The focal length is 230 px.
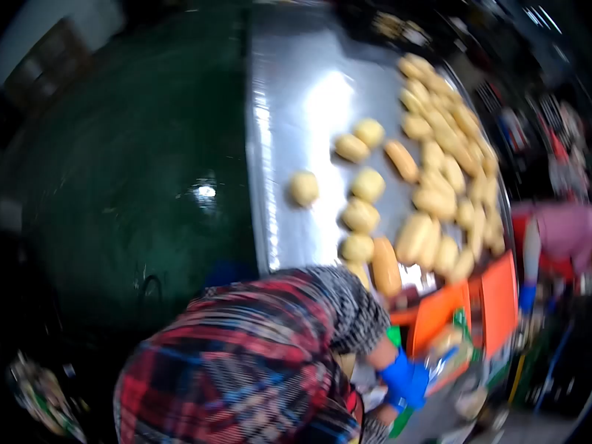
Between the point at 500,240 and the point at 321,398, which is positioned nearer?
the point at 321,398

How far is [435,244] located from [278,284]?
0.534 metres

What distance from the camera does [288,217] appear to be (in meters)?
0.574

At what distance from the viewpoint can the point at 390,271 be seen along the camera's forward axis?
539 millimetres

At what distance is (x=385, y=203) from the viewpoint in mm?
629

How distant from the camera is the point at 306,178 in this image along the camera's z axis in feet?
1.734

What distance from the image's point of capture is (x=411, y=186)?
63.9 centimetres

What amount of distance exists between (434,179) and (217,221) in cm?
121.8

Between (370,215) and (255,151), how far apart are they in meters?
0.342

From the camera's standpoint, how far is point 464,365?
0.373 meters

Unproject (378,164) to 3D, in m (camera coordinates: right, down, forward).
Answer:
(0.252, -0.176, 0.652)

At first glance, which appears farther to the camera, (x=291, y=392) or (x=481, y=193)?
(x=481, y=193)

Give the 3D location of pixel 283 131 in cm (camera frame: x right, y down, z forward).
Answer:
(-3.9, -27.0, 64.8)

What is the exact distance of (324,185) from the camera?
185.9 cm

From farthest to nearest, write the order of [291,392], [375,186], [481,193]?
1. [481,193]
2. [375,186]
3. [291,392]

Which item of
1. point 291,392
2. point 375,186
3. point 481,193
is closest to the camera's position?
point 291,392

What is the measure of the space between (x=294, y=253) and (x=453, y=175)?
591 mm

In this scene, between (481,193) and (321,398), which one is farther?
(481,193)

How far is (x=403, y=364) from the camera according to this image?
0.305 meters

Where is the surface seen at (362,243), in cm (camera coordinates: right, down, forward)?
(16.3, 5.3, 54.5)

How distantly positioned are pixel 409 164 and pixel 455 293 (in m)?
0.409

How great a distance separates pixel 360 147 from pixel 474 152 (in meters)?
0.578

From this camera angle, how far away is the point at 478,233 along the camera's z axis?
2.049ft
